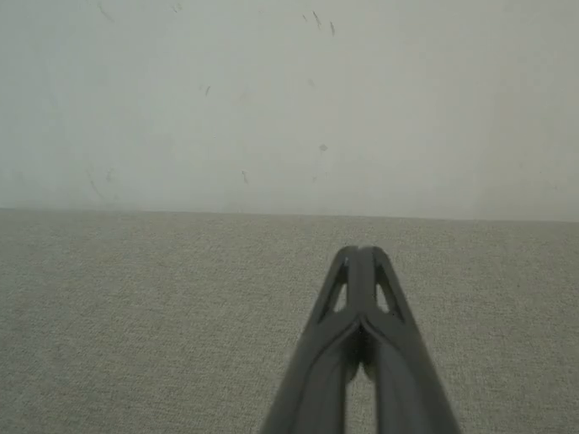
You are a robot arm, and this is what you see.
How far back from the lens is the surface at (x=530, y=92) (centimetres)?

Roughly 46.0 centimetres.

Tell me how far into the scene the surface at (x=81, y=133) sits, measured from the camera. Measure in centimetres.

Somewhere near 68.9 centimetres.

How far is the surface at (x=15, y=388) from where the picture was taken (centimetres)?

The depth is 29.8 centimetres.

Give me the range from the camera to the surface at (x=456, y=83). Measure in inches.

Roughly 19.0 inches from the viewpoint.

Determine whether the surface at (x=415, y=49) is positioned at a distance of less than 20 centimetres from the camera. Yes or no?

no

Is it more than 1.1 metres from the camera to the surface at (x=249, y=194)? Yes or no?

no

